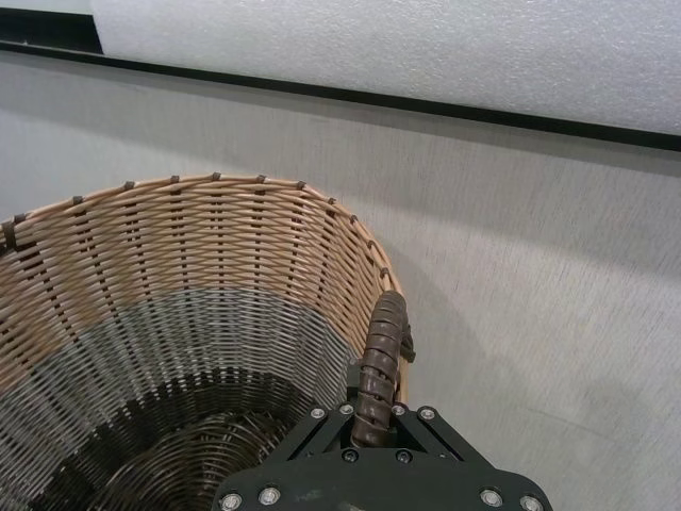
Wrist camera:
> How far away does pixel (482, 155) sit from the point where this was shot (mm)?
407 mm
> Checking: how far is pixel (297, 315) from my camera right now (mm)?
427 mm
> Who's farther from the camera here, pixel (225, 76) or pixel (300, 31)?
Pixel (225, 76)
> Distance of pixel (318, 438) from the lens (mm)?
132 mm
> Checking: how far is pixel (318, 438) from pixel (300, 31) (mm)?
394 mm
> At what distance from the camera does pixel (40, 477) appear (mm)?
367 mm
